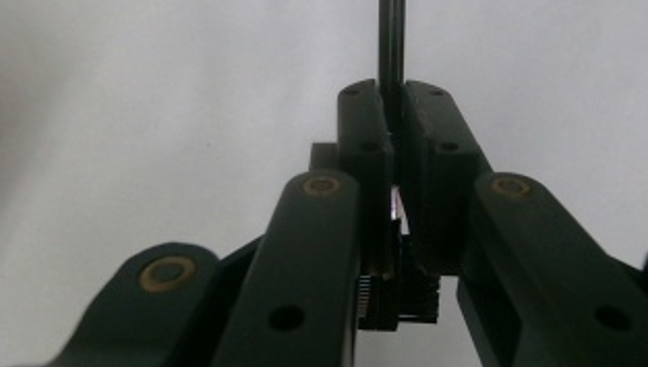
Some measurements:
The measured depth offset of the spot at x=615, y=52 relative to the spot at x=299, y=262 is 10.0 cm.
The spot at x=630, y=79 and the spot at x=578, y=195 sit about 5.1 cm from each other.
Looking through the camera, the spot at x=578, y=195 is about 16.8 cm away.
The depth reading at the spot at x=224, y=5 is 15.6 cm.
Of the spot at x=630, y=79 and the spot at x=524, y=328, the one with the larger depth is the spot at x=630, y=79.
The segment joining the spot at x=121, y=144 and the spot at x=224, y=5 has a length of 5.9 cm.
